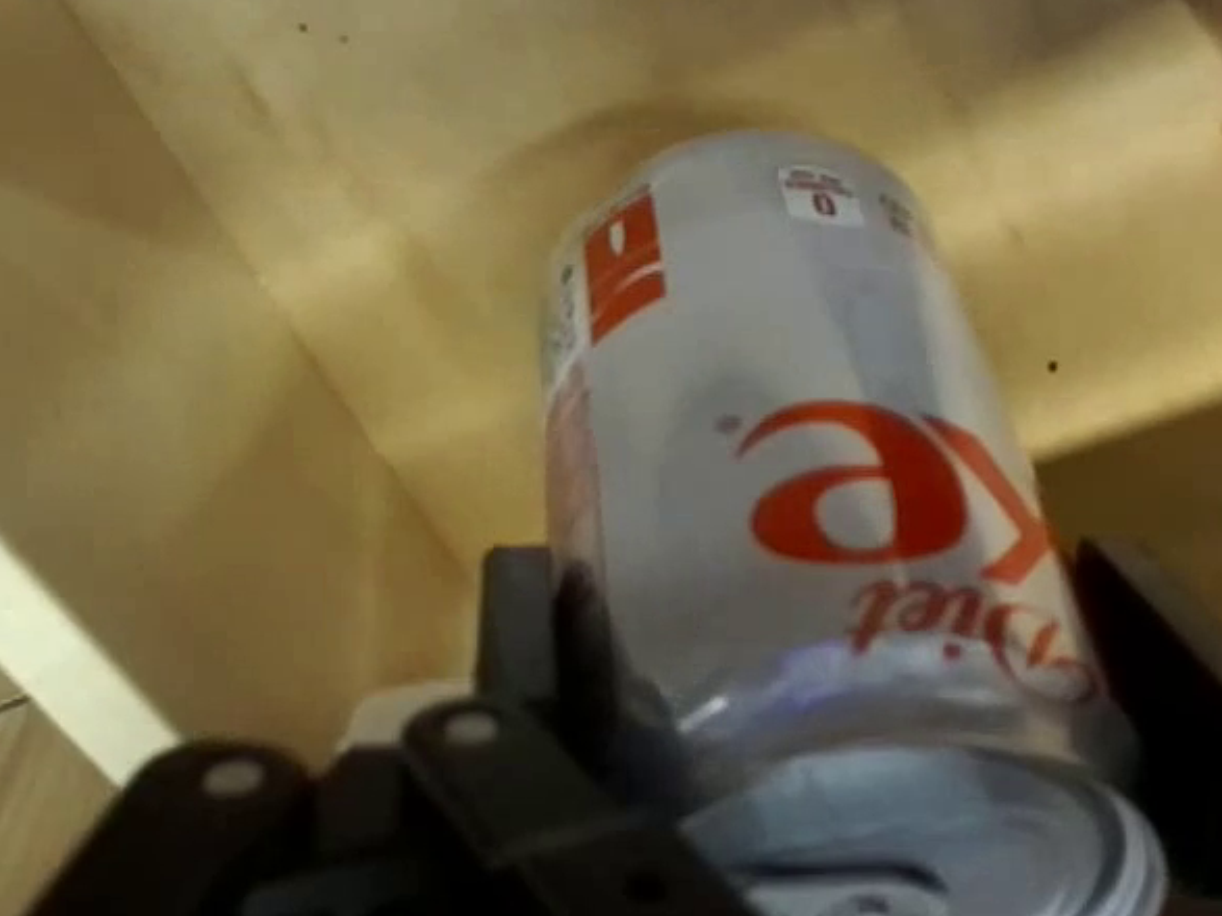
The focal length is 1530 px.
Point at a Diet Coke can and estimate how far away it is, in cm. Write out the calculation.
Location: (790, 477)
Edge pixels: (623, 655), (1036, 498)
Size in the image = sqrt((1036 - 623)^2 + (655 - 498)^2) = 442 px
Actual size ≈ 4.4 cm
Depth = focal length * actual size / size in the image = 1530 * 4.4 / 442 = 15.2 cm
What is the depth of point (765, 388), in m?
0.156
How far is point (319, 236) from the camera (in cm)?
24.7
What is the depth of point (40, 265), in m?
0.199
